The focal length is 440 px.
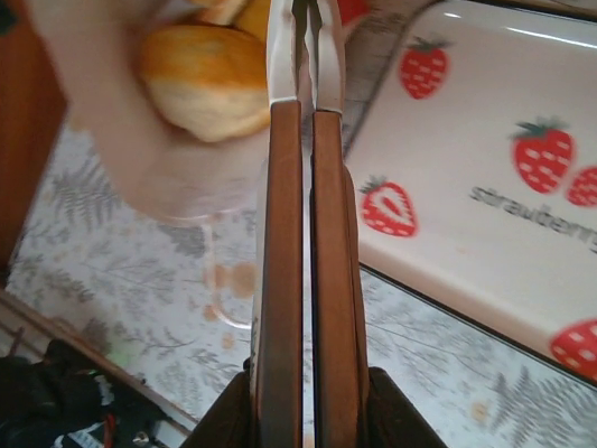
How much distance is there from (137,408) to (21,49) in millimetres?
520

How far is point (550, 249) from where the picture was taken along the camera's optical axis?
0.345 metres

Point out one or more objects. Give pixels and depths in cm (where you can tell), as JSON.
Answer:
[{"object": "roll", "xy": [207, 75], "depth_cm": 35.4}, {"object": "tray", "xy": [498, 139], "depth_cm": 37.8}, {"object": "bag", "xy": [105, 157]}]

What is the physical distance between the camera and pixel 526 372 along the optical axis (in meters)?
0.338

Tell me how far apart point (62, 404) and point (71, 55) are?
0.339 metres

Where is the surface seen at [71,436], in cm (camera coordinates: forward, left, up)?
(52.0, 28.0, -26.1)

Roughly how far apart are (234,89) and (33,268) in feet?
1.464

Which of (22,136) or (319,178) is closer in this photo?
(319,178)

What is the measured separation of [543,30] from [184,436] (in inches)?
20.50

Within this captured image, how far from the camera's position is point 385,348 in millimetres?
388

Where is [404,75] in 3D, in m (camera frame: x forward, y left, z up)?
(0.422, -0.101, 0.141)

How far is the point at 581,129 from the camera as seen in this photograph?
0.353 m

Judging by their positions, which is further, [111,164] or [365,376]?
[111,164]

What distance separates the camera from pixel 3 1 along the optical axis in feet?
0.676

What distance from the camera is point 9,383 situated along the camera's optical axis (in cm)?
40.2

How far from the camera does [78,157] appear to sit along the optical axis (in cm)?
61.0

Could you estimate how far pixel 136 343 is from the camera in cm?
50.9
